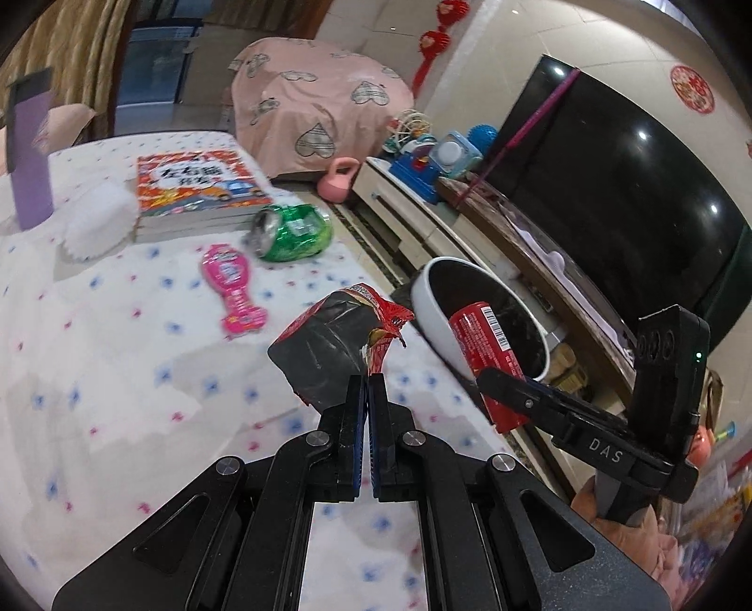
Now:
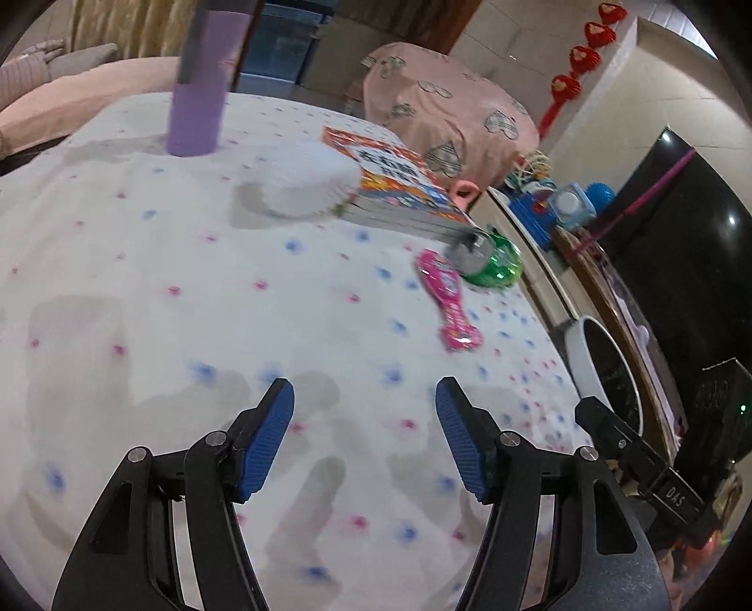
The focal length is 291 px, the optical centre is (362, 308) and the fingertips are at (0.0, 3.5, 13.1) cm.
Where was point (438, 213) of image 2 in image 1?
[231, 204]
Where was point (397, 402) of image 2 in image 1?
[163, 399]
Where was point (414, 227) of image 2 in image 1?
[208, 226]
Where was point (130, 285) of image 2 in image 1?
out of view
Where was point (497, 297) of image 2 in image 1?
[305, 268]
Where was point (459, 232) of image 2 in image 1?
[254, 215]
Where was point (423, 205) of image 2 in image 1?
[213, 202]
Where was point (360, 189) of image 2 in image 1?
[144, 211]
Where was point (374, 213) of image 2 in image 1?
[163, 227]
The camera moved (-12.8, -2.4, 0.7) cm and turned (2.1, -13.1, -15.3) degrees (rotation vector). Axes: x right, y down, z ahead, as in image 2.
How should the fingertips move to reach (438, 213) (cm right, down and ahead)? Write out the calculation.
Same point in image 1: (231, 204)
Lens distortion: too large to triangulate
Depth by eye ≈ 30.3 cm
Right of the camera ≈ 8.4 cm
Down from the camera ≈ -10.6 cm
Offset = (right, down, depth) − fingertips = (8.4, -10.6, 30.3) − (0.0, 3.5, 13.1) = (8.4, -14.1, 17.2) cm
Is that point where the fingertips would close? no
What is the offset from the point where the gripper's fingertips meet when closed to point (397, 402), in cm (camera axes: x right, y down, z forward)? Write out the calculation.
Same point in image 1: (163, 399)
Lens distortion: too large to triangulate
Depth by eye ≈ 17.7 cm
Right of the camera ≈ 2.2 cm
Down from the camera ≈ 5.9 cm
Offset = (right, down, depth) − fingertips = (2.2, 5.9, 17.7) − (0.0, 3.5, 13.1) = (2.2, 2.4, 4.6) cm
Is that point where the fingertips would close? no
